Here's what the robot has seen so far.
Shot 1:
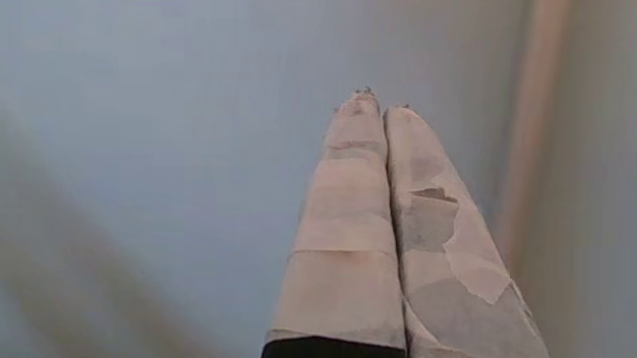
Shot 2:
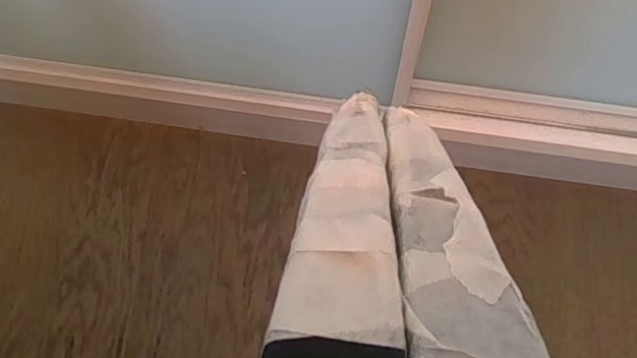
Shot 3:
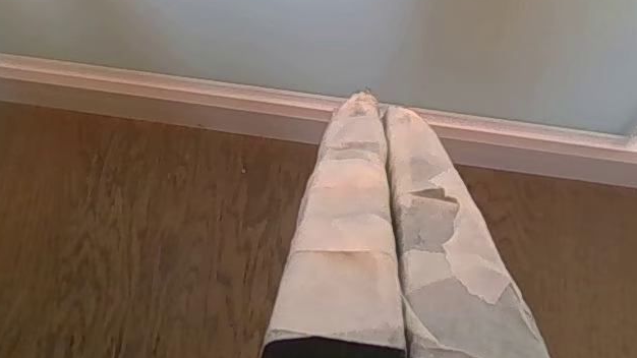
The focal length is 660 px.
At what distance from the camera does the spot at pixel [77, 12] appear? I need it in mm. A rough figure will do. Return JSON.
{"answer_mm": 653}

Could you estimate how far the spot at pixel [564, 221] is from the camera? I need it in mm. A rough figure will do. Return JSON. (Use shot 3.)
{"answer_mm": 760}

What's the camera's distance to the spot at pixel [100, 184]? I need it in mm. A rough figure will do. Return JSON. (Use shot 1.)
{"answer_mm": 459}

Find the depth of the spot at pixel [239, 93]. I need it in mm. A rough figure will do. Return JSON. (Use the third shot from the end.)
{"answer_mm": 365}

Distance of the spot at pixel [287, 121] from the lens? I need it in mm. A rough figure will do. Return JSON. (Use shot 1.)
{"answer_mm": 378}

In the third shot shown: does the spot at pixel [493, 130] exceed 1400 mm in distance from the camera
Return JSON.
{"answer": false}

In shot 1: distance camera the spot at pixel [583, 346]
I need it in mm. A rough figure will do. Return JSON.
{"answer_mm": 526}

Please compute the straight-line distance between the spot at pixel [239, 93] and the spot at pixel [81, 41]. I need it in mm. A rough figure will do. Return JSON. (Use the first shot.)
{"answer_mm": 89}

